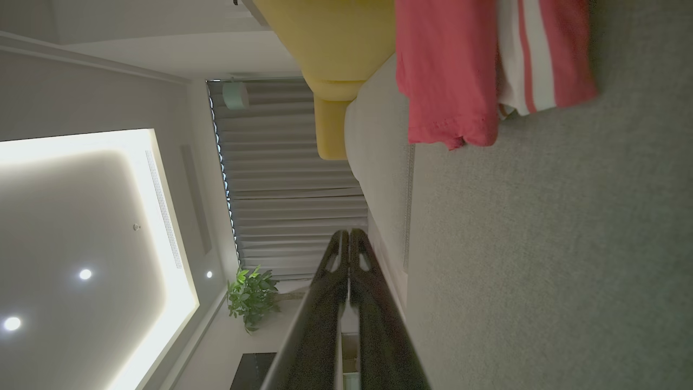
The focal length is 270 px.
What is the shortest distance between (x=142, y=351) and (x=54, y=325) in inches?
39.28

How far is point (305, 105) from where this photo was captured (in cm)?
341.9

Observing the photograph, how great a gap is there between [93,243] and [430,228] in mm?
2880

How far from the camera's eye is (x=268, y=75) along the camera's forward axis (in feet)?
9.998

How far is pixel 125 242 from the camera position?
249.3cm

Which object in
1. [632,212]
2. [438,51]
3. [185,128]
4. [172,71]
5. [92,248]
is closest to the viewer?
[632,212]

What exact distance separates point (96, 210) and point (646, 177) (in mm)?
3050

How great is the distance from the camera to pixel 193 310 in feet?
10.799

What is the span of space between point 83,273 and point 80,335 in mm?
478

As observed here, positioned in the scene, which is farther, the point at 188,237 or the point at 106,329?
the point at 188,237

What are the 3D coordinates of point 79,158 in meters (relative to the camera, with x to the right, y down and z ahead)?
(-2.109, -0.456, 2.010)

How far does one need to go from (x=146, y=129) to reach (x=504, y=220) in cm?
330.3

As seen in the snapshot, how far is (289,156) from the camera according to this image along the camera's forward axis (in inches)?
142.51

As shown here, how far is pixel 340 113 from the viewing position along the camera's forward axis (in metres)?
2.621

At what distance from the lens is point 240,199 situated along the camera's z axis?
3809 mm

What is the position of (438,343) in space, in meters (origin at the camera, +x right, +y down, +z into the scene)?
(0.099, 0.137, 0.285)

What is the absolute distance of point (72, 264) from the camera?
1946mm

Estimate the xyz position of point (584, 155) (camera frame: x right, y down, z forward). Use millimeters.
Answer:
(108, -28, 118)

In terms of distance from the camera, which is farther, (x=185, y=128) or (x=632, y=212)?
(x=185, y=128)

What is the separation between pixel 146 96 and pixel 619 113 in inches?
135.44

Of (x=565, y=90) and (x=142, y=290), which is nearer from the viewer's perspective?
(x=565, y=90)

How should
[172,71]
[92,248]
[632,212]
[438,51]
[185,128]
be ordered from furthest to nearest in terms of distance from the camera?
1. [185,128]
2. [172,71]
3. [92,248]
4. [438,51]
5. [632,212]

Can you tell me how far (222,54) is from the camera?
2.015m
